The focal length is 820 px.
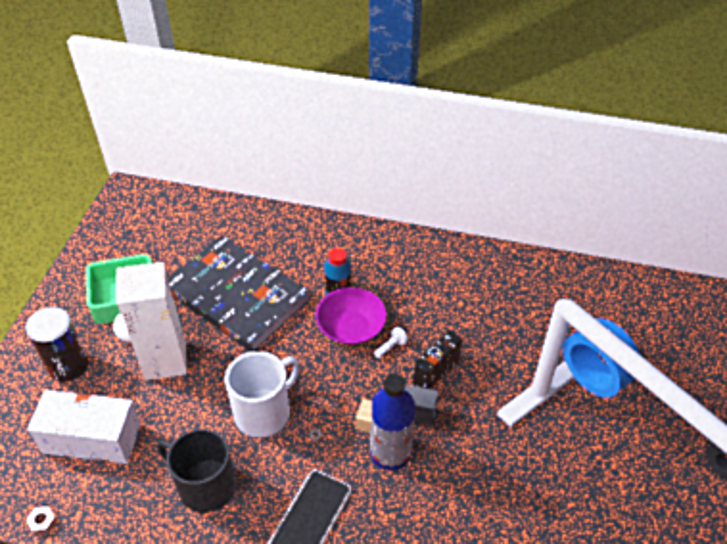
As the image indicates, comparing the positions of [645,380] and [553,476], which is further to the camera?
[553,476]

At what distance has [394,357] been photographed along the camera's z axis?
1.383 metres

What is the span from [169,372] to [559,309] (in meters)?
0.634

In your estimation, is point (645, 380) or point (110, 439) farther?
point (110, 439)

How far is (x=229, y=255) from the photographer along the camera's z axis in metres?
1.501

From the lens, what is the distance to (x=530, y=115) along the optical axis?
1.344 metres

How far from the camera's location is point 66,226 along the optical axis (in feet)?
8.617

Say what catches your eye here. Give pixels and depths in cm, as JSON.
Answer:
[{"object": "bottle", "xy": [392, 424], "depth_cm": 114.2}, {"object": "can", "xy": [58, 345], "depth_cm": 127.6}, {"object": "box", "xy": [152, 320], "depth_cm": 124.3}]

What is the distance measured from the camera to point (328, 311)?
142.9cm

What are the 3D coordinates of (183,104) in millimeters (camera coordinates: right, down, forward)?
(-328, -305, 1510)

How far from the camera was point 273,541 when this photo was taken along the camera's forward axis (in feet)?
3.812

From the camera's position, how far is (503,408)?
4.273 ft

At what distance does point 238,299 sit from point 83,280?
0.299 m

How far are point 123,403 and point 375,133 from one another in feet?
2.038

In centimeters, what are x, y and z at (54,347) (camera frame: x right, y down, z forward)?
(-47.9, 11.8, 127.5)

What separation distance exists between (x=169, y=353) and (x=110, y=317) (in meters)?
0.179

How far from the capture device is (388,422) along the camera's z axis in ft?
3.746
